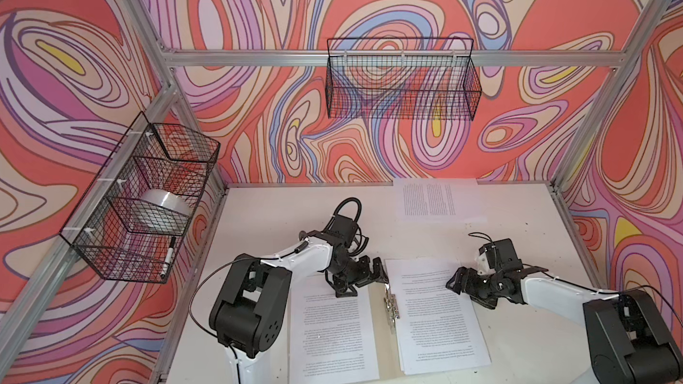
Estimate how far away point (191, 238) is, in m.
1.08
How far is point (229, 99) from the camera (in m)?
1.02
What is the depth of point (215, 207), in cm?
122.7
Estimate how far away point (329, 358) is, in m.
0.86
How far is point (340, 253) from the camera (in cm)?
74.9
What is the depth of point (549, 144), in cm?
117.3
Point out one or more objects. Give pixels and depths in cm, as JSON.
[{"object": "silver tape roll", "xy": [159, 211], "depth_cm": 71.1}]
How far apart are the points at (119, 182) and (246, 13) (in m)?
0.49
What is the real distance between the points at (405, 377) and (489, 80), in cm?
82.4
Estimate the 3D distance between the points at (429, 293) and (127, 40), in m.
0.96
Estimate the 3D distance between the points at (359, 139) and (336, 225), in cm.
42.9
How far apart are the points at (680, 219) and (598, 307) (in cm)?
47.7
